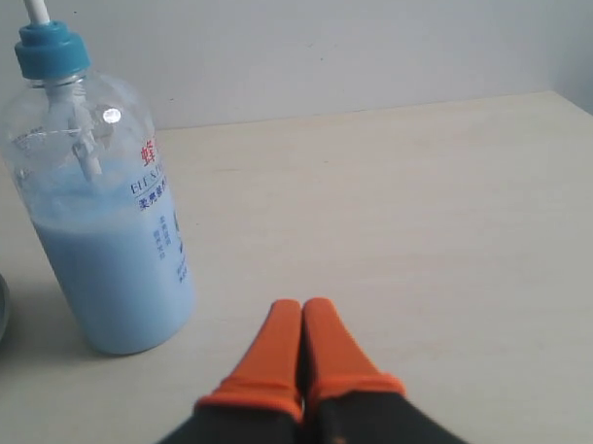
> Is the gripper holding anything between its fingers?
No, nothing
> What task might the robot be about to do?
Possibly reaching for the bottle, but it's unclear
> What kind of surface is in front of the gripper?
A pale wood-look tabletop
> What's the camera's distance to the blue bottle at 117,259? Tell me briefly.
0.301 m from the camera.
